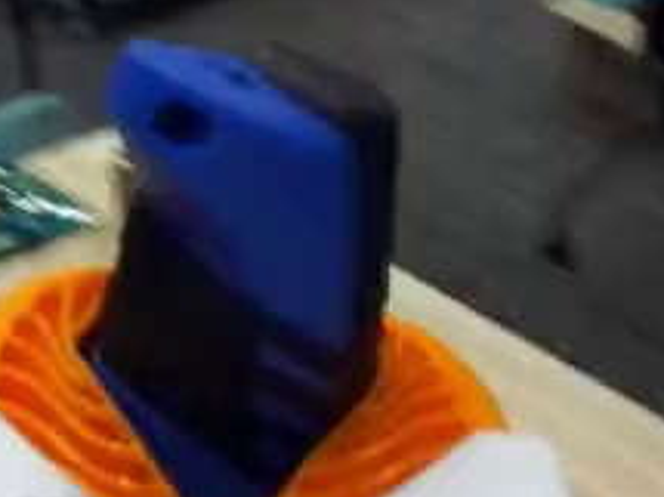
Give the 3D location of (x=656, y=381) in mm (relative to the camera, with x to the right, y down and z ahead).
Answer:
(614, 255, 2270)

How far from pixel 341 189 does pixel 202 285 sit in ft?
0.082

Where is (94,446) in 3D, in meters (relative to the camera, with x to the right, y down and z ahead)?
(-0.033, 0.027, 0.152)

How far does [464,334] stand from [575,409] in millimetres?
103

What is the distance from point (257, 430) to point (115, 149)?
0.978m

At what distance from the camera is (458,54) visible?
382.2cm

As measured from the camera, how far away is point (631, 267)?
2639 mm

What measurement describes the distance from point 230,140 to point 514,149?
121.64 inches

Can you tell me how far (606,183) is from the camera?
2996mm

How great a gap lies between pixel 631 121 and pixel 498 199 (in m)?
0.604

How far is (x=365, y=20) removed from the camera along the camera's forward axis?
4.152m

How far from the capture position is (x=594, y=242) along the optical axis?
273.8cm

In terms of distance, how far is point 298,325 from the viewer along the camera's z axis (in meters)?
0.167

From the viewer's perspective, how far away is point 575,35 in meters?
3.550

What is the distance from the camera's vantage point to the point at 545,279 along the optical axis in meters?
2.586

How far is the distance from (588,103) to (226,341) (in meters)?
3.382

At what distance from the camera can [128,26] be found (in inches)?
163.16

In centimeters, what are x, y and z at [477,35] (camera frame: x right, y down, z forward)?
(49.2, -74.0, 399.7)
